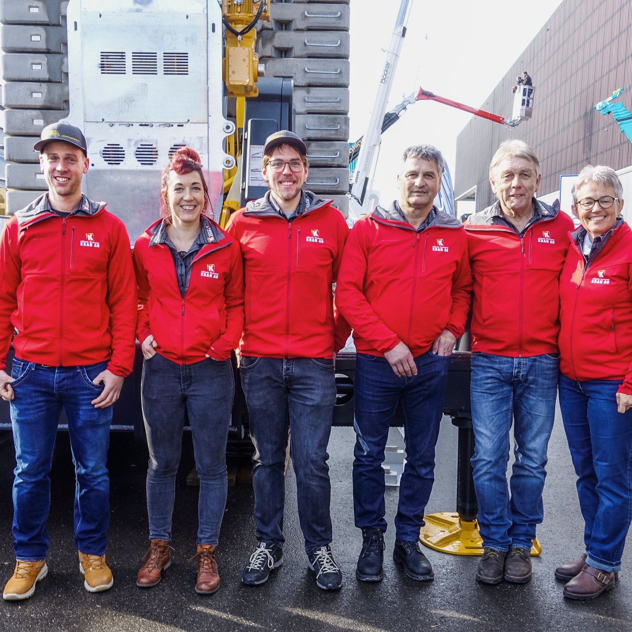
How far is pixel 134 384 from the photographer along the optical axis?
3535 millimetres

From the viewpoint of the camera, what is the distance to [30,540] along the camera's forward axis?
3085mm

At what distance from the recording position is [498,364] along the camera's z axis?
3.29 meters

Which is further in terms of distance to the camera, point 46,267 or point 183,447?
point 183,447

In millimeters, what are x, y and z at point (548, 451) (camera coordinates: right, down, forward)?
(1973, 1155, 5912)

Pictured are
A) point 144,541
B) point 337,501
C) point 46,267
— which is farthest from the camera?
point 337,501

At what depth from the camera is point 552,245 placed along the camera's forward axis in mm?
3266

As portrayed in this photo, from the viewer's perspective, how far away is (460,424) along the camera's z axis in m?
3.66

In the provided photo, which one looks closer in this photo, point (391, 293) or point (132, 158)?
point (391, 293)

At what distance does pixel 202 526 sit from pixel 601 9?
47855mm

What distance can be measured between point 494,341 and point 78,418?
6.33ft

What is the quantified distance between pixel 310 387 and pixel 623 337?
141cm

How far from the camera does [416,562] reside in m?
3.32

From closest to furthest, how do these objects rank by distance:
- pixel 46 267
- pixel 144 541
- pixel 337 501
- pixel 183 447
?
pixel 46 267 → pixel 144 541 → pixel 337 501 → pixel 183 447

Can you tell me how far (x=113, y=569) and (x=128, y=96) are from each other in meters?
2.95

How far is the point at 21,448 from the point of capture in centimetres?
302

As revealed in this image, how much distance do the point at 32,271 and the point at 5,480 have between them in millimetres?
2293

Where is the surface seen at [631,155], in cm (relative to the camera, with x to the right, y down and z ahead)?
(1613, -821, 3577)

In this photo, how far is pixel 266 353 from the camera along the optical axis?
124 inches

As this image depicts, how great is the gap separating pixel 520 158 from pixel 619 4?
43.7m

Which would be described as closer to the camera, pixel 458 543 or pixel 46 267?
pixel 46 267

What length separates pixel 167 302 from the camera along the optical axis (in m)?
3.10

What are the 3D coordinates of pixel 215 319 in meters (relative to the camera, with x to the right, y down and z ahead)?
(-0.45, 0.01, 3.11)
